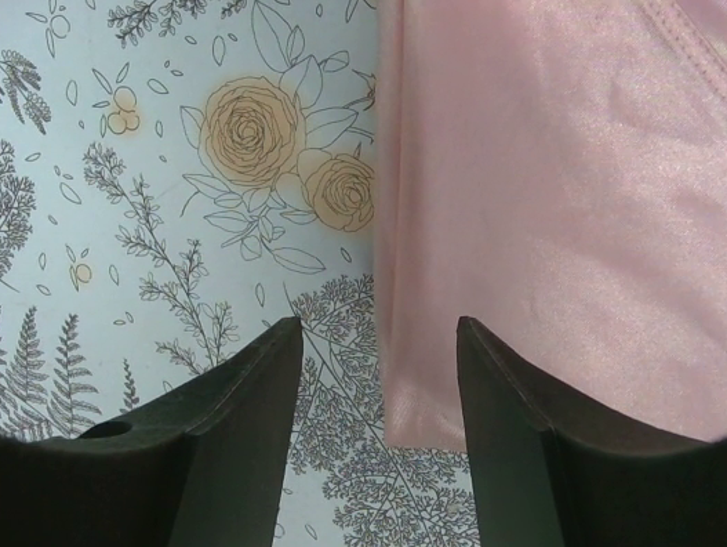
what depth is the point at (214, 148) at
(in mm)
199mm.
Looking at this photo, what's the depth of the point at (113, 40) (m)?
It's 0.20m away.
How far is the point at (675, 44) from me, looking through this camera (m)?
It's 0.15m away.
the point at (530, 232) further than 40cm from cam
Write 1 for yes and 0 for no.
0
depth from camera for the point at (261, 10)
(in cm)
Looks like 19cm.
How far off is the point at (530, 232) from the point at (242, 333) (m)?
Roughly 0.11m.
